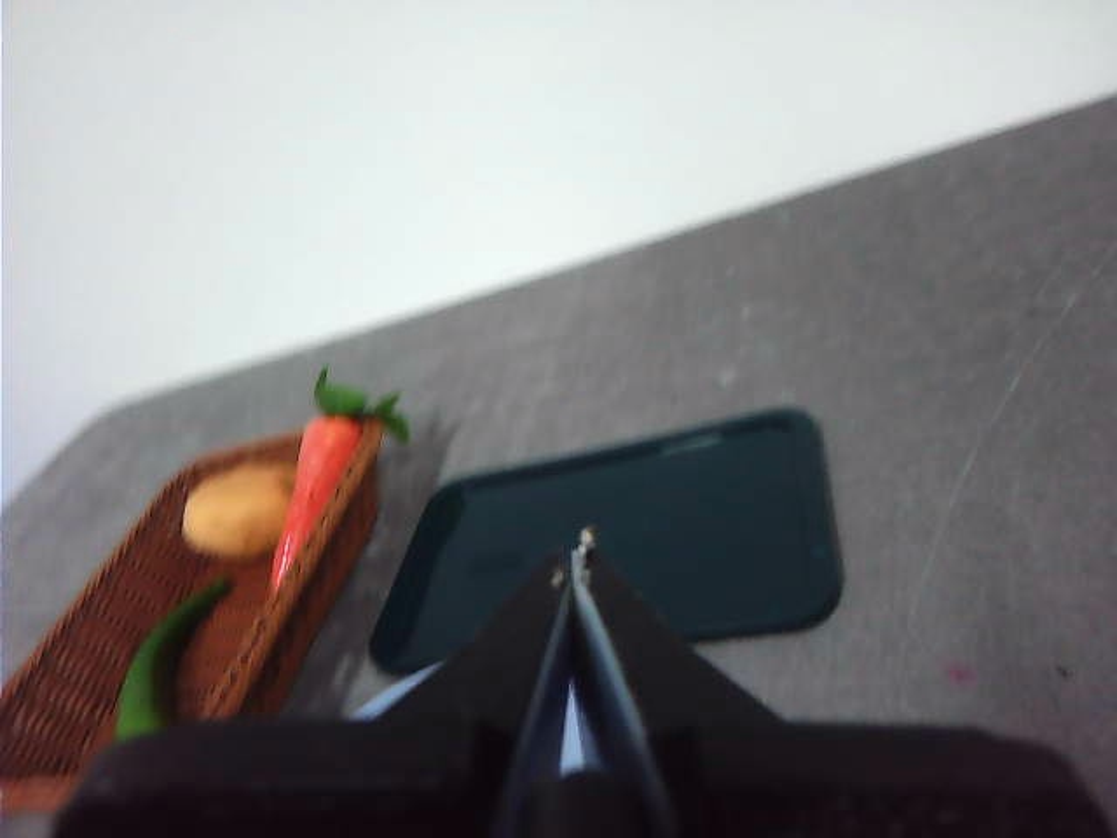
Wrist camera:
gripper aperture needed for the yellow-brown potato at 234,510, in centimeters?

Maybe 6.9 cm.

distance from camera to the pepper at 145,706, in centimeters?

The depth is 45.8 cm.

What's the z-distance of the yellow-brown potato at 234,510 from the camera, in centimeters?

52.6 cm or so.

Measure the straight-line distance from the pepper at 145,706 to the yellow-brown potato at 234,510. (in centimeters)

Around 12.7 cm.

